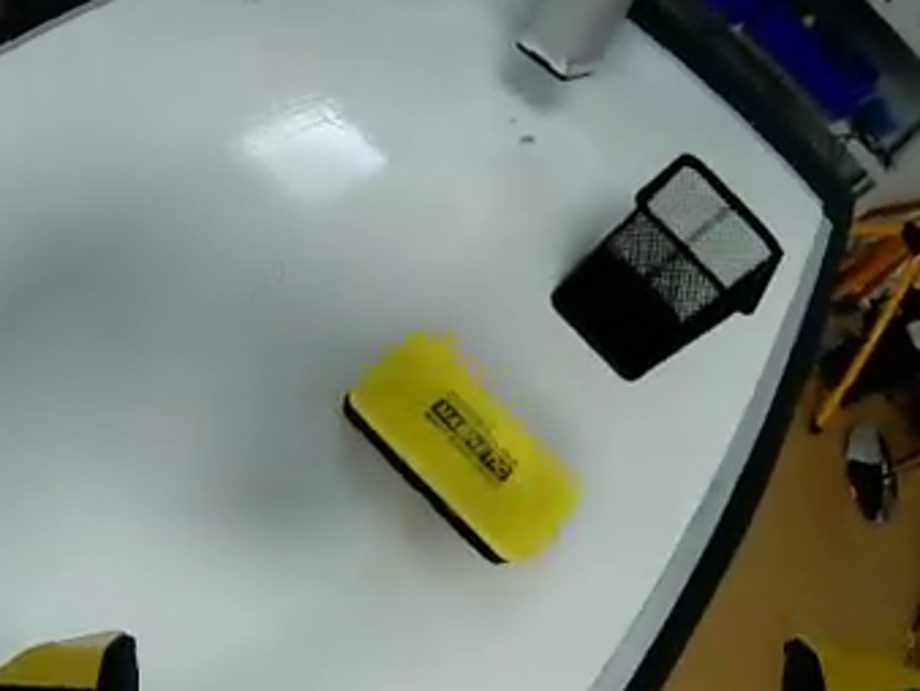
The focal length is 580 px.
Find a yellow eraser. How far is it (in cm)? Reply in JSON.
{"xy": [425, 412], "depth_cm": 25.2}
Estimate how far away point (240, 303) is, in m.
0.27
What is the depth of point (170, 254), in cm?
26.0
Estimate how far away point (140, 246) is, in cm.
25.6
